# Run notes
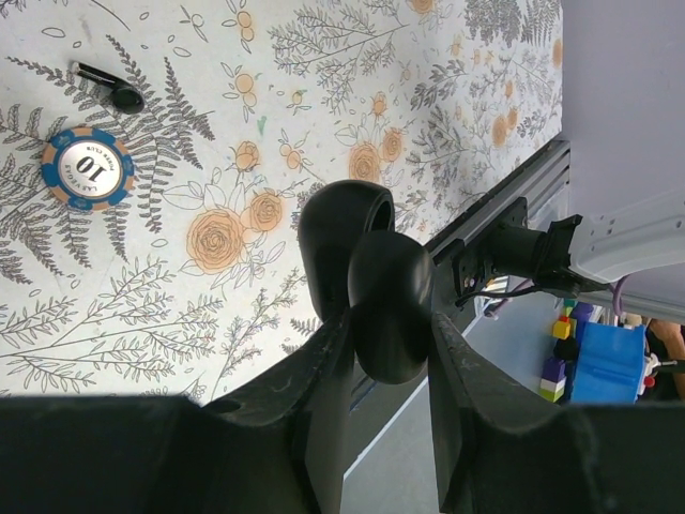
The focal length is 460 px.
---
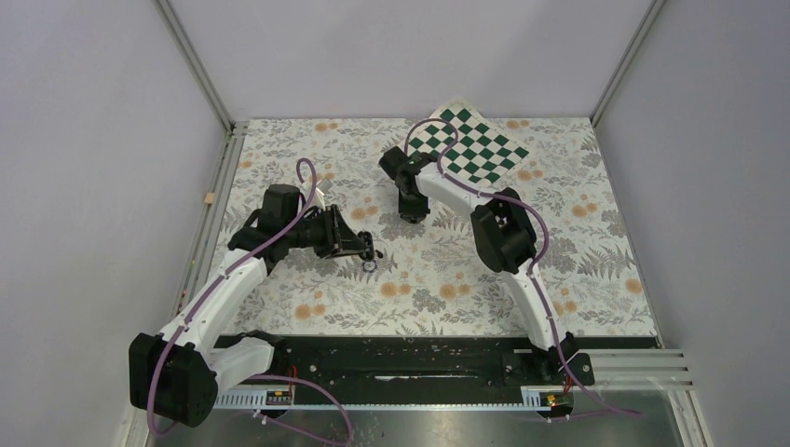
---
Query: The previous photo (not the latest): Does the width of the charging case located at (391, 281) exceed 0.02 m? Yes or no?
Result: yes
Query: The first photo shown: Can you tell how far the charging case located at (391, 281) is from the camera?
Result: approximately 0.115 m
